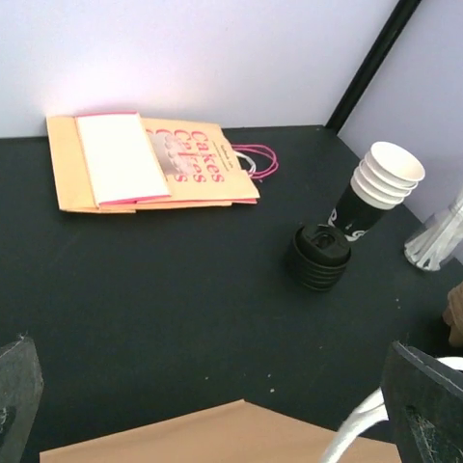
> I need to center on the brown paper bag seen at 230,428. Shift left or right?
To reach the brown paper bag seen at 230,428, the hand has to go right.
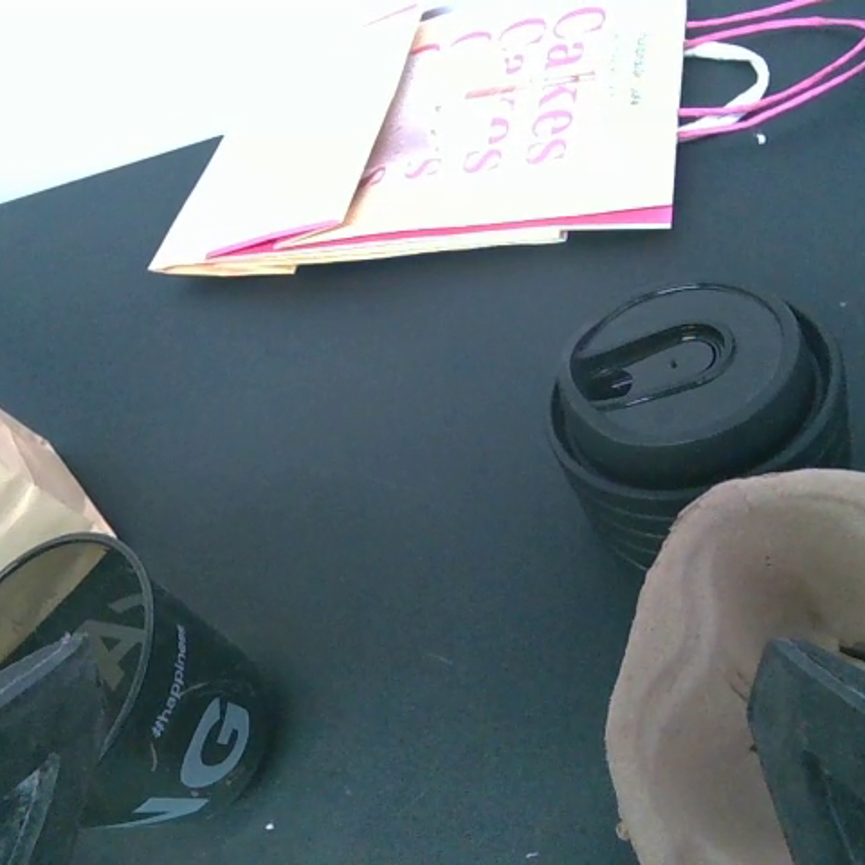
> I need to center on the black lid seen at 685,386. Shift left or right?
To reach the black lid seen at 685,386, the hand has to go right.
